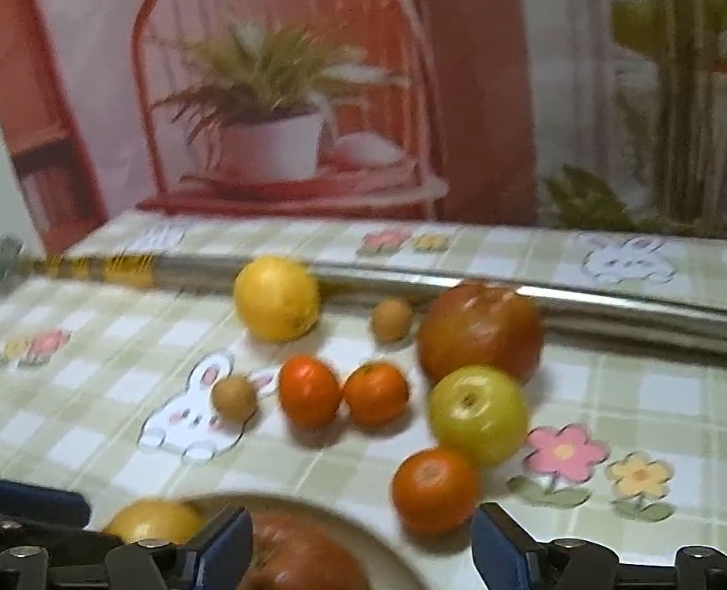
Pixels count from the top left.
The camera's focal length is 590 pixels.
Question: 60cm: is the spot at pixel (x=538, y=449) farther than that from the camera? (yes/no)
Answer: No.

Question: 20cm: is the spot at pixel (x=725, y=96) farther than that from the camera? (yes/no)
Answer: Yes.

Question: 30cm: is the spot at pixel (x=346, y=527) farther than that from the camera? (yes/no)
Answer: No.

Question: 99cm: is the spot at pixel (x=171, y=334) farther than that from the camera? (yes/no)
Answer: No.

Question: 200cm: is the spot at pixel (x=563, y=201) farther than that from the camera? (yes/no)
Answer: No.

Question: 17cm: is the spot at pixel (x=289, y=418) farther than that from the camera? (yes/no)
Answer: Yes.

